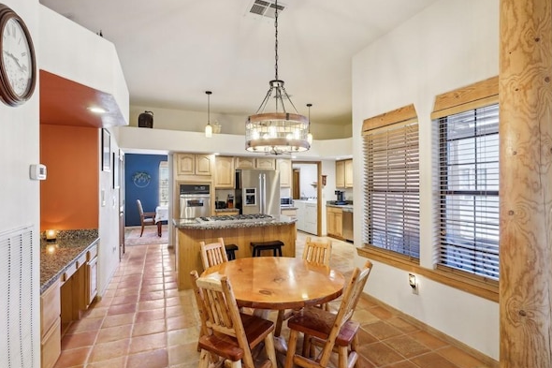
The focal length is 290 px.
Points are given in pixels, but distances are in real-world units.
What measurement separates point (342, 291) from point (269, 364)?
0.70 m

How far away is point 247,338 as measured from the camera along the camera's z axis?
1816 millimetres

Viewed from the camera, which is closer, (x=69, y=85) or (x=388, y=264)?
(x=69, y=85)

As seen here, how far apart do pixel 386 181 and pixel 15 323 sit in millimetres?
3183

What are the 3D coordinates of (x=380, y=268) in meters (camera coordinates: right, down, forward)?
(1.18, 0.95, 3.25)

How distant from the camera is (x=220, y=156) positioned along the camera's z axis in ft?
20.6

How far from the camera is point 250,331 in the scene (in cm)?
190

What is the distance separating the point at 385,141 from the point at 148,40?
2.88 m

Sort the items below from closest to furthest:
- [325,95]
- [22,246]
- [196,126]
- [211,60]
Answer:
1. [22,246]
2. [211,60]
3. [325,95]
4. [196,126]

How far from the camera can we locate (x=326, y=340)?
1821mm

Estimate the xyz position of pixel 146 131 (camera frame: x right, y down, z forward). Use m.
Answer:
(-2.37, -0.96, 5.28)

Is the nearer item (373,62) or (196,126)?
(373,62)

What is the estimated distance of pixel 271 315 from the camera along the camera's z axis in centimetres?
314

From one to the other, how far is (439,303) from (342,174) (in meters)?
5.12

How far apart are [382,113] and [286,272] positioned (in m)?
2.05

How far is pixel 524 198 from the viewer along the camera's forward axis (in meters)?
1.58

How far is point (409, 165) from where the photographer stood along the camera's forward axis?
9.58 ft

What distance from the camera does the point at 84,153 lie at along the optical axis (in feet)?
11.1

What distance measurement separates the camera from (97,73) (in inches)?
88.8

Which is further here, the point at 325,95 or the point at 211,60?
the point at 325,95

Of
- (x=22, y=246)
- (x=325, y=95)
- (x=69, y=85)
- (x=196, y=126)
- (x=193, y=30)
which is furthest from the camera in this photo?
(x=196, y=126)

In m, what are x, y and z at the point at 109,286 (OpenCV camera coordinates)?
(-2.30, 1.41, 3.95)

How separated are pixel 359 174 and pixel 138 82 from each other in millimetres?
3624
